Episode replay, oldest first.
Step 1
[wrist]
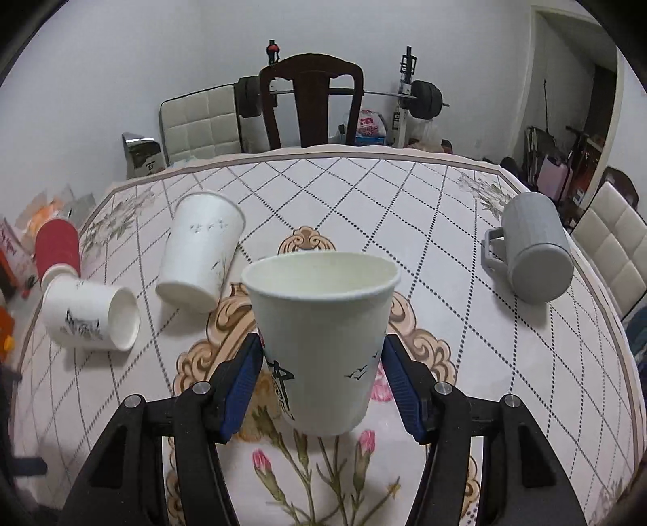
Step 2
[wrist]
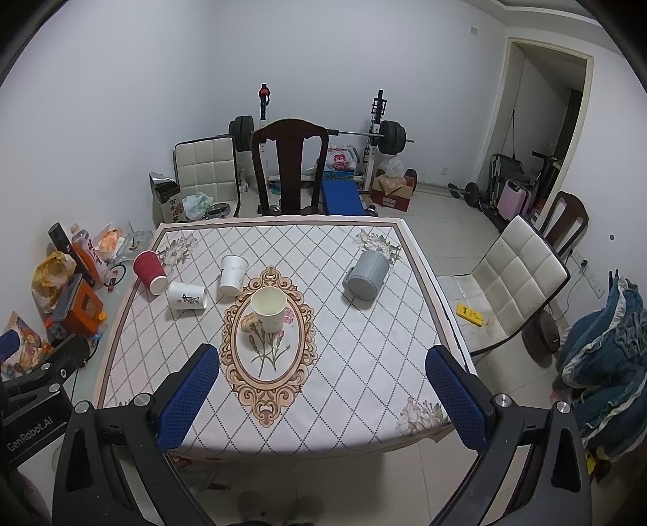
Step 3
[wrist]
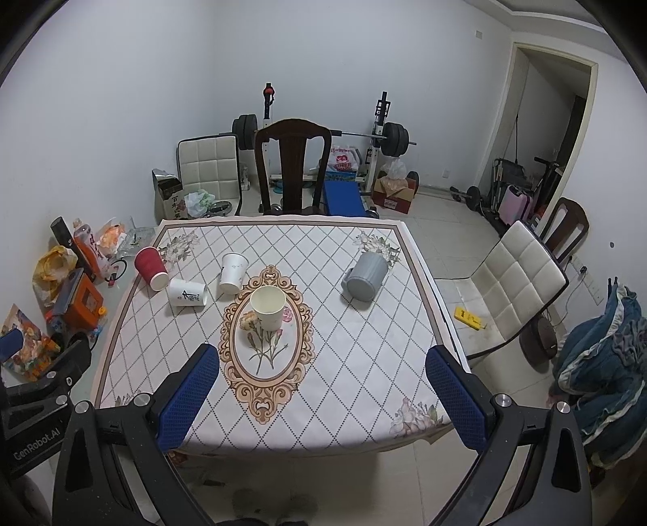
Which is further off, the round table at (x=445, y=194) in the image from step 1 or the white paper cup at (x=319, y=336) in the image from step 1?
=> The round table.
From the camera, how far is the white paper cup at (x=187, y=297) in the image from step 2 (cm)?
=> 52.3cm.
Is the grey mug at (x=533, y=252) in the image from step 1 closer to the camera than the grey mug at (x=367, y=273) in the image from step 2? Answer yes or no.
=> Yes.
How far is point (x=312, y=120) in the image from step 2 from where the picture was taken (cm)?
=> 201.0cm.
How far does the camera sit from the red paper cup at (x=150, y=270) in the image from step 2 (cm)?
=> 55.2cm.
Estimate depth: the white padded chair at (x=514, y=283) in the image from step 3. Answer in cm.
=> 86.5cm.
